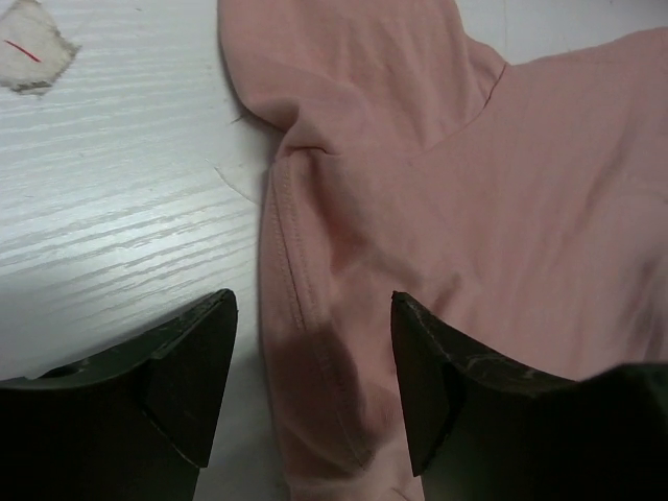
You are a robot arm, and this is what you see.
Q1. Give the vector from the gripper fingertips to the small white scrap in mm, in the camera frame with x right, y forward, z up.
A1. (-85, -23, 79)

